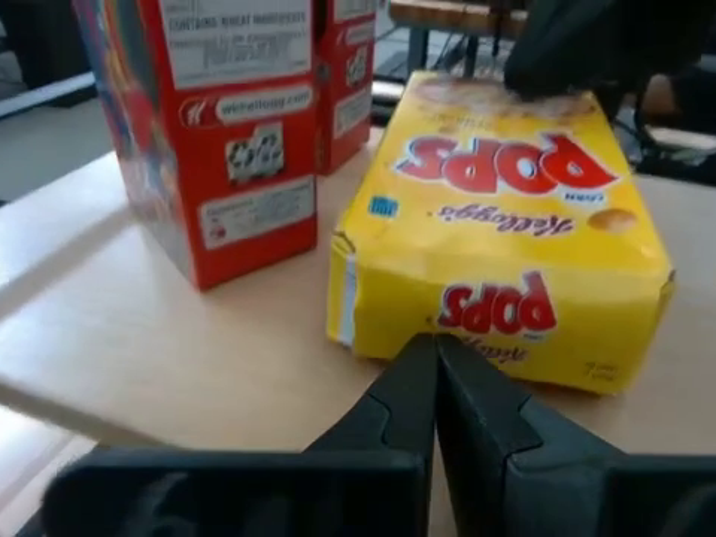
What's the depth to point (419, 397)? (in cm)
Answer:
7.2 centimeters
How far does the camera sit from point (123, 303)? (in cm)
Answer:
14.0 centimeters
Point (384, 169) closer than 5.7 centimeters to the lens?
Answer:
no
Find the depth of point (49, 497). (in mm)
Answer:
37 millimeters
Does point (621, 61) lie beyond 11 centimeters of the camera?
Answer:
yes
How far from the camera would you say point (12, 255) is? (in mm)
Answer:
159 millimeters
